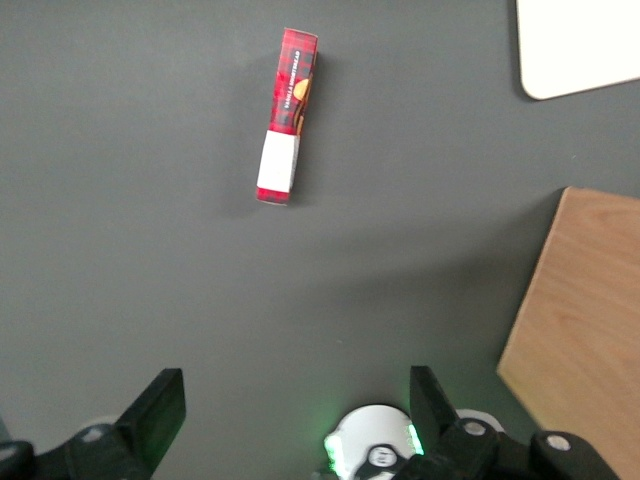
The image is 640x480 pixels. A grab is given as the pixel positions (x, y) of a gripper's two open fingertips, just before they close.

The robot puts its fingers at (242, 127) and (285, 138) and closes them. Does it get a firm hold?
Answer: No

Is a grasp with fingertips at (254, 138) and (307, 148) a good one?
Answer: Yes

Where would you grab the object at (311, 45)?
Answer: [[263, 118], [307, 127]]

